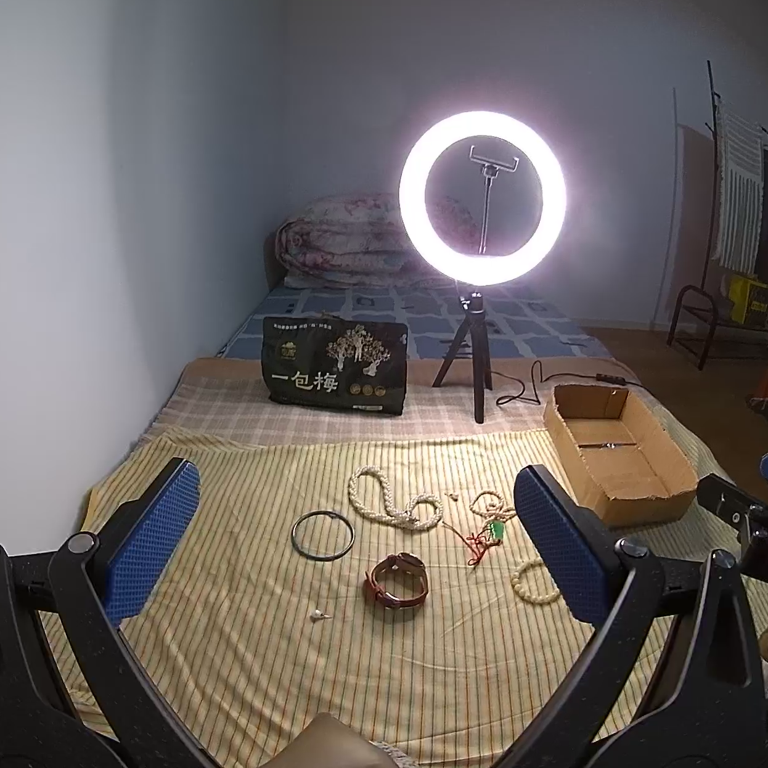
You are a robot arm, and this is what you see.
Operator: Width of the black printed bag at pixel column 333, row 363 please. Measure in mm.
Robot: 144 mm
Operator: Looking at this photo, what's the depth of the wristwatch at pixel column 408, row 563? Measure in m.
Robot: 0.335 m
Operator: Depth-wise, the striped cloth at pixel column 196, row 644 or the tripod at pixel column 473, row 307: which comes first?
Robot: the striped cloth
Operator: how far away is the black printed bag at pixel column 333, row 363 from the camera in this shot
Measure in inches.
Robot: 23.7 in
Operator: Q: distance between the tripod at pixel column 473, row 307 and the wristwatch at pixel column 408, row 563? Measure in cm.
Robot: 39.7 cm
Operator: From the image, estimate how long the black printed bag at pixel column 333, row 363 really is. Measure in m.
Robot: 0.237 m
